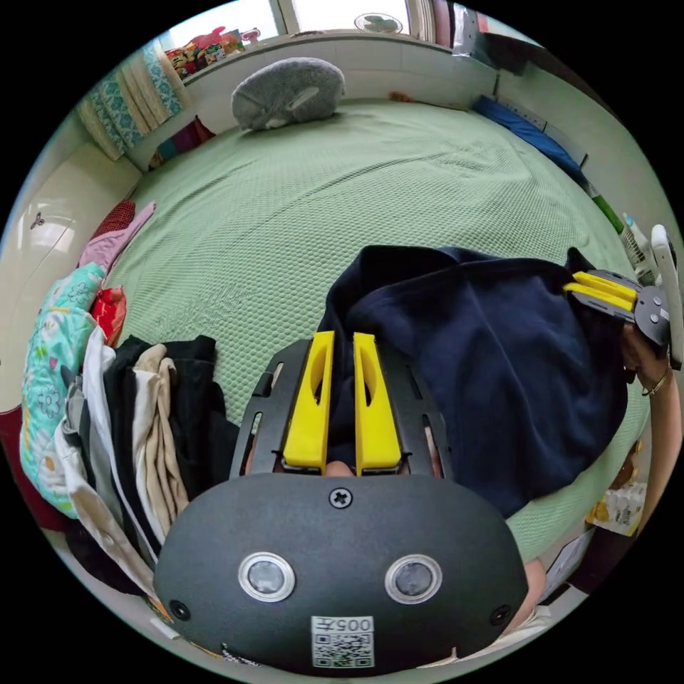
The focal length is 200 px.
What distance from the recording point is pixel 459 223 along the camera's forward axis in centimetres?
23.1

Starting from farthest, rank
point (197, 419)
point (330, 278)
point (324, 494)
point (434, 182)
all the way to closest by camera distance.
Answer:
point (434, 182), point (330, 278), point (197, 419), point (324, 494)

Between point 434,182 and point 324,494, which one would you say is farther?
point 434,182

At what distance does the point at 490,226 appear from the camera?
0.743 ft

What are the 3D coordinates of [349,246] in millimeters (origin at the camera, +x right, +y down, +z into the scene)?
(7, -128, 235)

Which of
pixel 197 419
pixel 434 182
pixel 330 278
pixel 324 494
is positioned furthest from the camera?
pixel 434 182

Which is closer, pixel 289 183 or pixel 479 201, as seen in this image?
pixel 479 201

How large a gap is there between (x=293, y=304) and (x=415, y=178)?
329 mm

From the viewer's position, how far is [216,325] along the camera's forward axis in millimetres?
225

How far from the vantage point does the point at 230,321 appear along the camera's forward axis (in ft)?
0.73

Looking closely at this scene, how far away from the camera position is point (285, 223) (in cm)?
25.9

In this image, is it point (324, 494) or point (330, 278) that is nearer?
point (324, 494)

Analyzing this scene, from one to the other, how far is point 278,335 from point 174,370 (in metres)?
0.13

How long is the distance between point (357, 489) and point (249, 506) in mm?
32

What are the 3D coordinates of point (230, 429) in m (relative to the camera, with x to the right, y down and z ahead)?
(-0.113, 0.081, 0.170)

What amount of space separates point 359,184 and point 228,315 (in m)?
0.30

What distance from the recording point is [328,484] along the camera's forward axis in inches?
1.97

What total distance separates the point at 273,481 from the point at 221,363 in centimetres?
20.4

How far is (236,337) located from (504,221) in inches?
17.53

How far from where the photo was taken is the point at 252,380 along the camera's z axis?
20.1 centimetres

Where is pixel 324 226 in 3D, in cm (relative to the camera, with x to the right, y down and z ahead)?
(-2.7, -16.8, 24.8)

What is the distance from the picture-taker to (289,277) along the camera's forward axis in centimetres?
23.2

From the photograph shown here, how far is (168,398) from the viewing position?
0.16 metres
